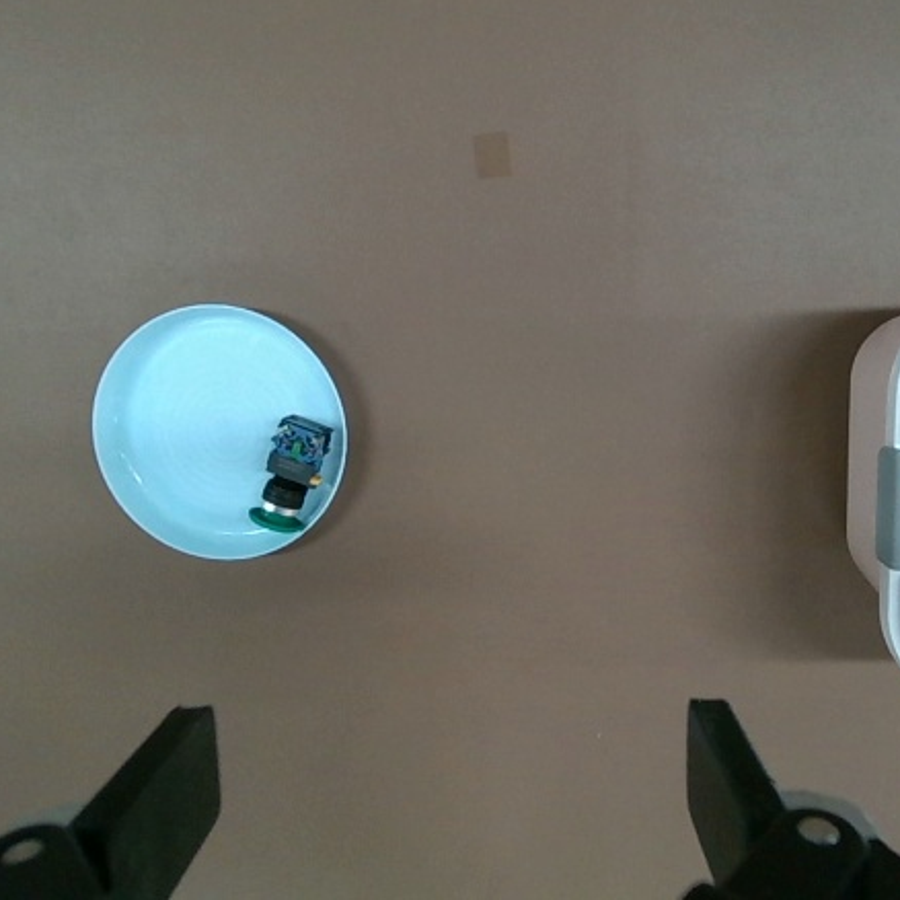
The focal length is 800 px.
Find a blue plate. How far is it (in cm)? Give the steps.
Location: (194, 397)
Edges: (93, 431), (344, 431)
Size in the image = 344 − 93 = 251 px
True size ≈ 18.4 cm
Depth = focal length × true size / size in the image = 800 × 18.4 / 251 = 58.6 cm
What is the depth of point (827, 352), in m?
0.55
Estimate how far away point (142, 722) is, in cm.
62.4
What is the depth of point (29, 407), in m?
0.59
